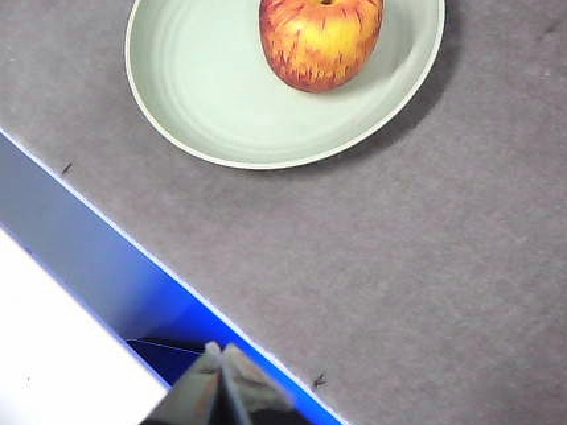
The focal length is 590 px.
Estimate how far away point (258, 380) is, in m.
0.113
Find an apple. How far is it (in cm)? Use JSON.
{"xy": [321, 0], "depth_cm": 32.8}
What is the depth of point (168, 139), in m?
0.378
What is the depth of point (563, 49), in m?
0.351
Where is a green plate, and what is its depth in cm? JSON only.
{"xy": [204, 83], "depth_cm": 40.4}
